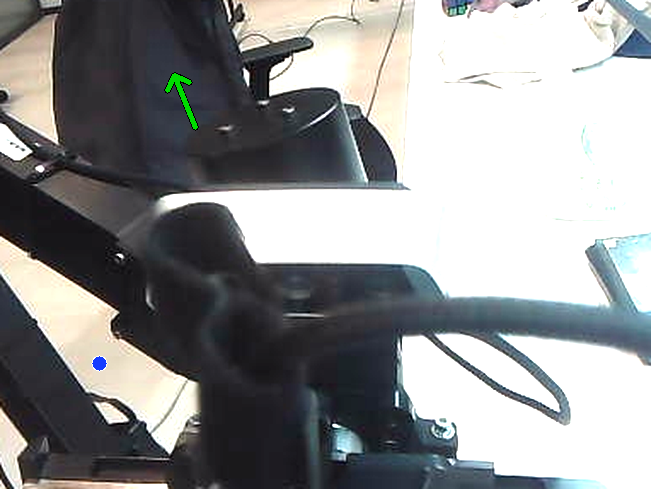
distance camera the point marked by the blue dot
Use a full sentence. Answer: The camera's distance to the point marked by the blue dot comes out to 2.12 m.
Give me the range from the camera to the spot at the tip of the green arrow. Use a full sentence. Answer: Relative to the camera, the spot at the tip of the green arrow sits at a depth of 1.53 m.
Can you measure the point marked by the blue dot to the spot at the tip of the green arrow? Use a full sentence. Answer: The distance from the point marked by the blue dot to the spot at the tip of the green arrow is 0.94 m.
